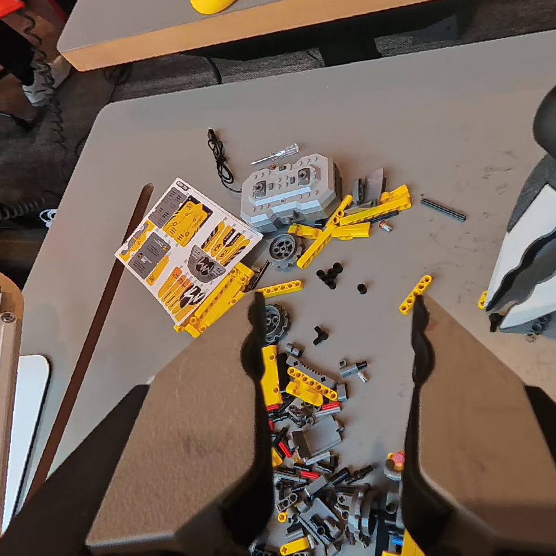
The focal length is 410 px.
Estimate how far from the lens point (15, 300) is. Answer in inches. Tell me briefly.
Close to 20.3in.
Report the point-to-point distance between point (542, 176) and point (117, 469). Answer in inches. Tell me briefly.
approx 11.5in
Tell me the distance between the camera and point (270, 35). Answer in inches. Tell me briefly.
Maybe 21.3in.
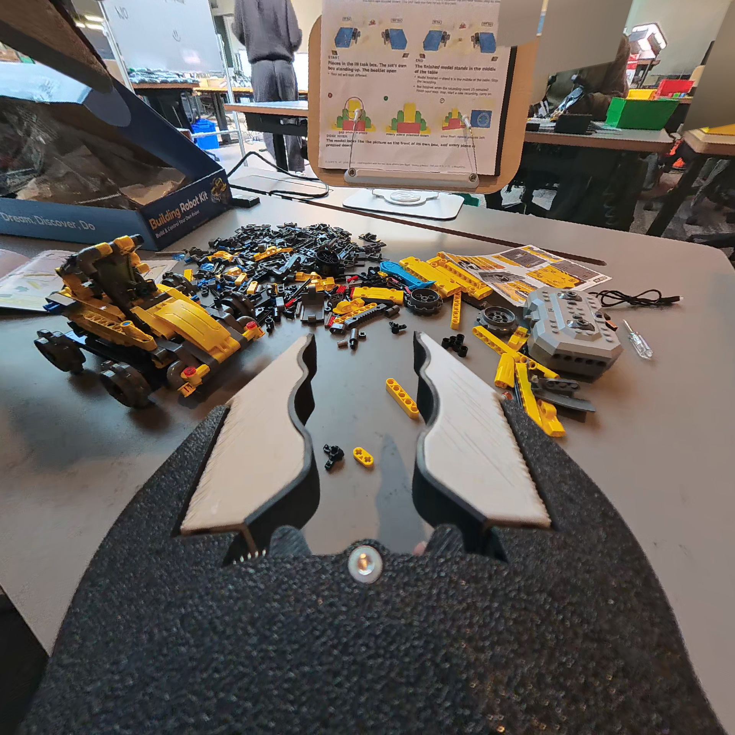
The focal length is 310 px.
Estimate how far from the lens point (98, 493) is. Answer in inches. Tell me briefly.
Close to 7.3in.
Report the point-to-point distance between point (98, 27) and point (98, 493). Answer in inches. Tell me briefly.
approx 241.9in
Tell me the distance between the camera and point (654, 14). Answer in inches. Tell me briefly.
Maybe 150.6in.
